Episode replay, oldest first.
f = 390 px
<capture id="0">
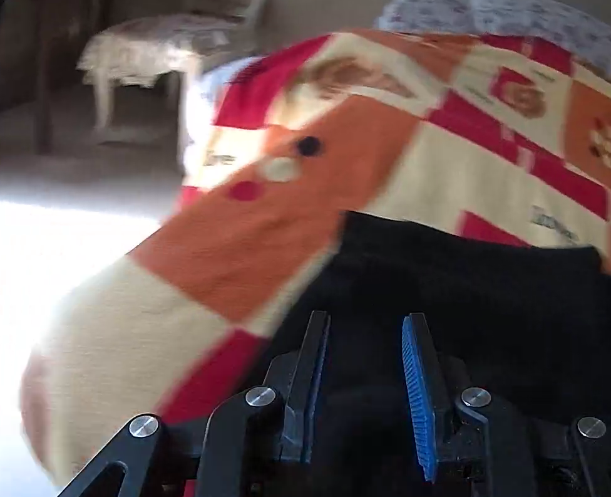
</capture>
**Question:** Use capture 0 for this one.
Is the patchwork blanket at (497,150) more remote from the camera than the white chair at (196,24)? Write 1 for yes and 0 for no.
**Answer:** 0

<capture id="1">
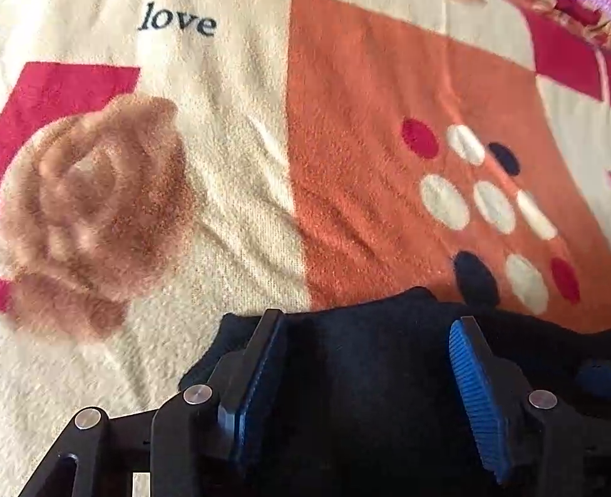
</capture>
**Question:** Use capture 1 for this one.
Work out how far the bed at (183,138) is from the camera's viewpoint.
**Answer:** 7.2 inches

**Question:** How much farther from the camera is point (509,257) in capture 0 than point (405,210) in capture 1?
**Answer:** 2.7 inches

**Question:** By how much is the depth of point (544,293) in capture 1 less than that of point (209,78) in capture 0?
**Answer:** 17.5 inches

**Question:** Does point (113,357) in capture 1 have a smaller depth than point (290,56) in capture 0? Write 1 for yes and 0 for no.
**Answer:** 1

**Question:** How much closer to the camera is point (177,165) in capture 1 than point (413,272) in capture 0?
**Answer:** 2.3 inches

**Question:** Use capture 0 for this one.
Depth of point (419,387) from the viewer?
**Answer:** 3.2 inches

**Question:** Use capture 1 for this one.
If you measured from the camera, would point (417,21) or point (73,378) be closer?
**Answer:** point (73,378)

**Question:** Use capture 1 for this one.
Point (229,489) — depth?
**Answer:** 2.8 inches

